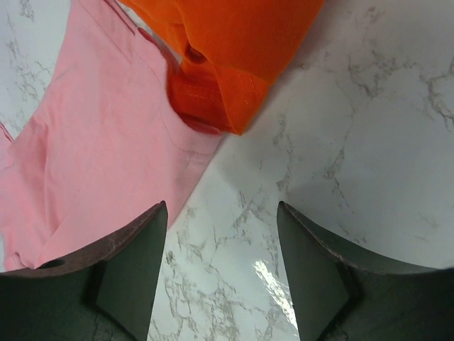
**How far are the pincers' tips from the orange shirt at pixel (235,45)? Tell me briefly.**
My estimate: 3.2 inches.

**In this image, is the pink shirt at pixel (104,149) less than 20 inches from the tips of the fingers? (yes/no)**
yes

